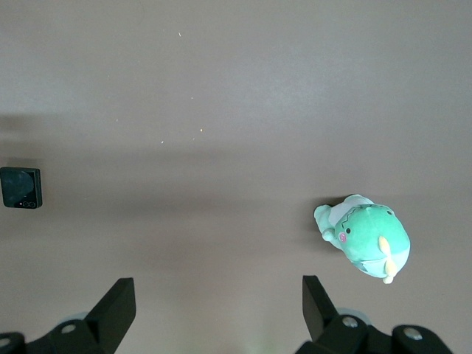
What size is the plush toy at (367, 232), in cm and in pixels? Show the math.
Real size ≈ 15.0 cm
Edges: (336, 205), (404, 264)
Apparent size = √((404 - 336)² + (264 - 205)²) = 90 px
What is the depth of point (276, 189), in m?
0.578
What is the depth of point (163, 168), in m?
0.576
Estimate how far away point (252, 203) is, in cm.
58.5
